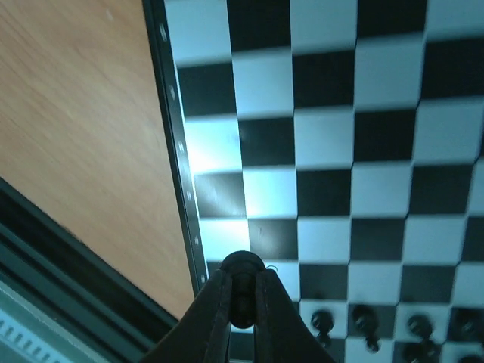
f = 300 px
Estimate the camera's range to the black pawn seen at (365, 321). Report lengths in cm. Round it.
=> approximately 19 cm
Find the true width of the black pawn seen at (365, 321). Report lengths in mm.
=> approximately 14 mm
